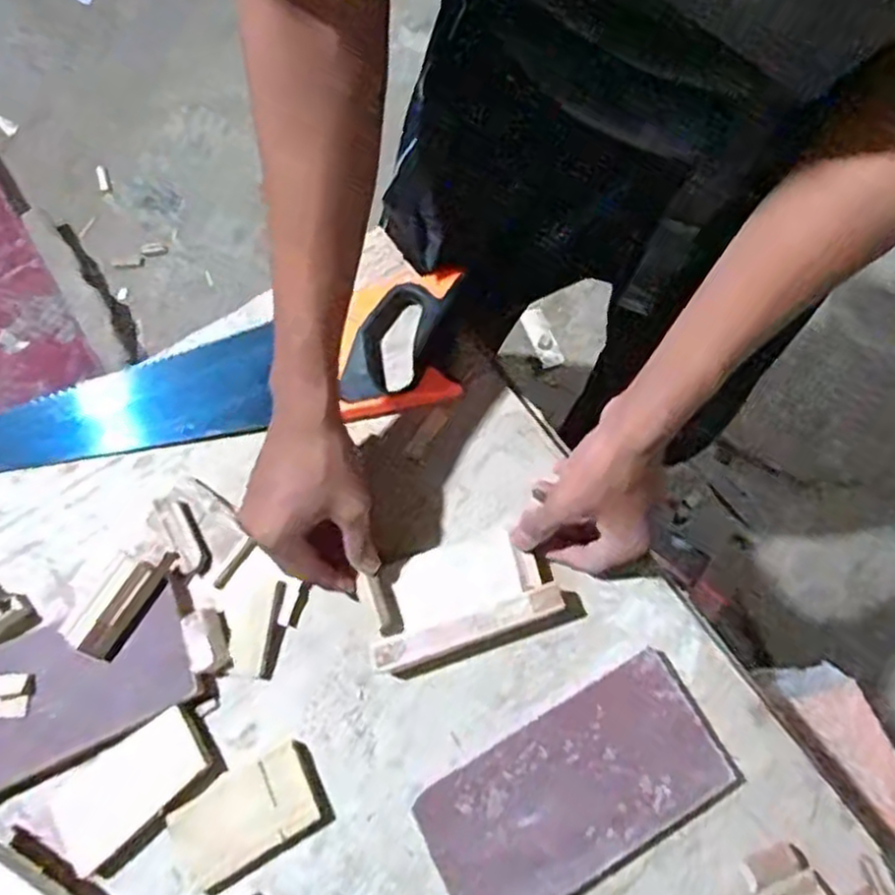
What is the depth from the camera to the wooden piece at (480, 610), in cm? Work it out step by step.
Edges: (370, 655), (557, 583)
True size across the line of sight ≈ 14.4 cm
Size in pixels = √((557 − 370)² + (655 − 583)²) = 200 px
Focal length ≈ 730 px
Distance from the camera = focal length × true size ÷ size in pixels = 730 × 14.4 ÷ 200 = 52.6 cm
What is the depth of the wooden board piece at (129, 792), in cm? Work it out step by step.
Edges: (60, 853), (196, 726)
True size across the line of sight ≈ 12.4 cm
Size in pixels = √((196 − 60)² + (853 − 726)²) = 186 px
Distance from the camera = focal length × true size ÷ size in pixels = 730 × 12.4 ÷ 186 = 48.7 cm
